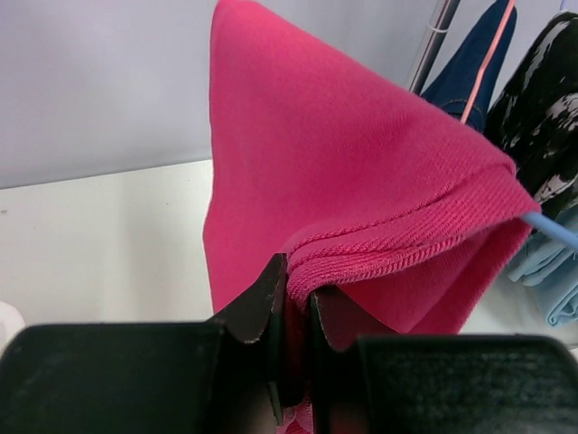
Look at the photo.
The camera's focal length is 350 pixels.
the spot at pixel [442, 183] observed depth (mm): 108
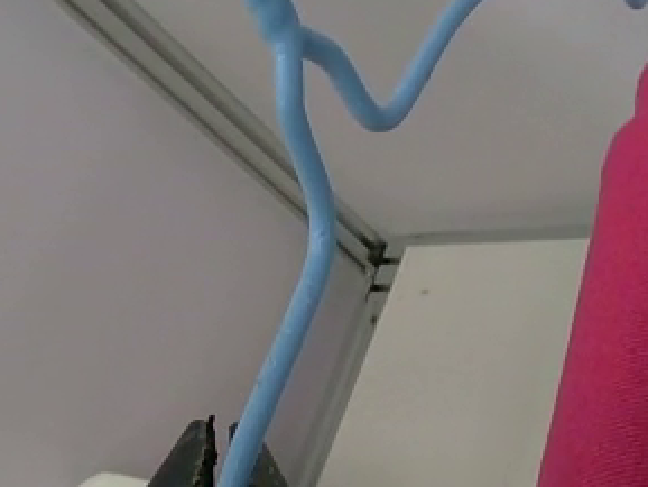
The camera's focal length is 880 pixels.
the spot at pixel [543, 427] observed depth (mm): 631
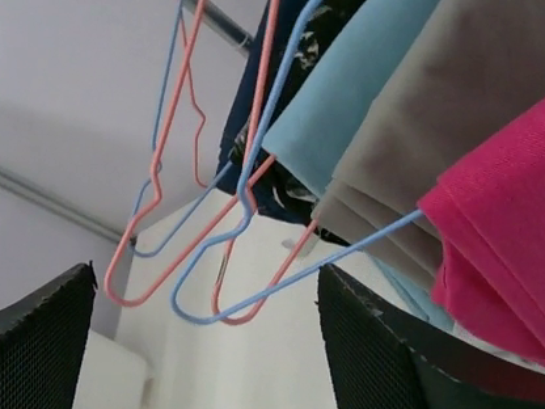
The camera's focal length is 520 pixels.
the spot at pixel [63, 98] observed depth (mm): 836
